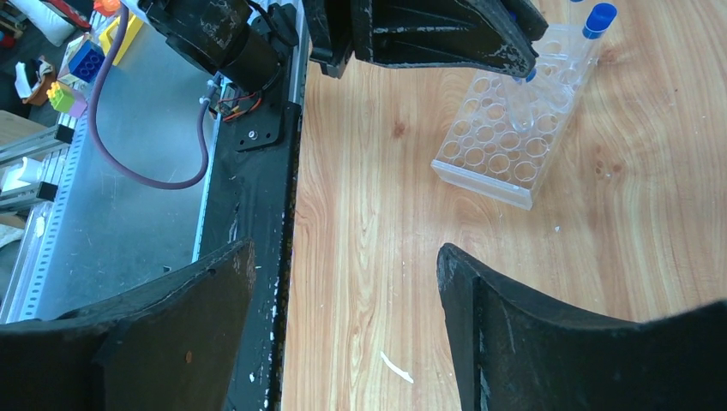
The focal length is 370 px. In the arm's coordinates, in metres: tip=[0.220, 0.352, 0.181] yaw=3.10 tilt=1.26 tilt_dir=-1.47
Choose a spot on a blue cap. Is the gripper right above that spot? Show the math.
Blue cap: at (607, 17)
Going straight down, the gripper lands at: (441, 291)
Offset right in the image: about 0.128 m
Offset up in the image: about 0.135 m
Image right, in the arm's axes = (cos(yaw), sin(yaw)) = (cos(3.10), sin(3.10)) = (-0.999, 0.042)
Image up, in the arm's axes = (-sin(yaw), cos(yaw)) = (-0.042, -0.999)
Move = offset right * image right + offset up * image up = 0.128 * (-0.999, 0.042) + 0.135 * (-0.042, -0.999) = (-0.134, -0.129) m
New position = tip + move = (0.220, 0.352) + (-0.134, -0.129) = (0.086, 0.223) m
Length of the move = sqrt((-0.134)^2 + (-0.129)^2) = 0.186 m
Lined up (within 0.02 m)? 0.186 >= 0.02, so no
